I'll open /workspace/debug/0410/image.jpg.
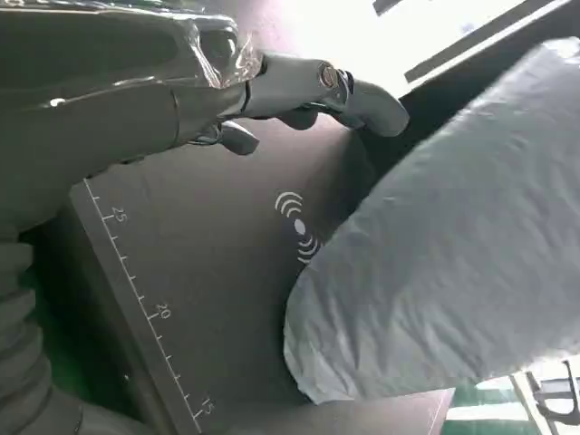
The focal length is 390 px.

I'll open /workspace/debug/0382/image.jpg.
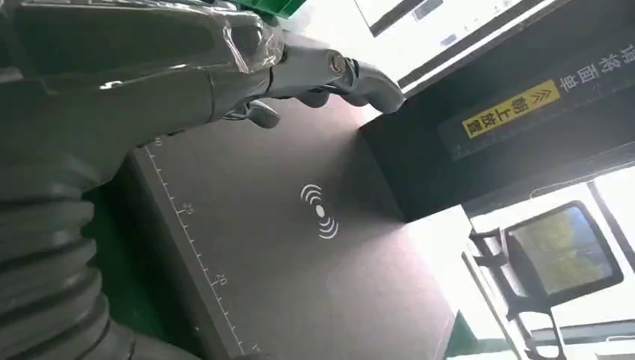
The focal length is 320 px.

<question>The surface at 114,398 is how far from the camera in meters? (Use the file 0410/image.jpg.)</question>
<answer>The surface at 114,398 sits 0.165 m from the camera.</answer>
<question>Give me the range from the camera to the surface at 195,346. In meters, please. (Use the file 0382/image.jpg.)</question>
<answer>Along the camera's viewing axis, the surface at 195,346 is 0.181 m out.</answer>
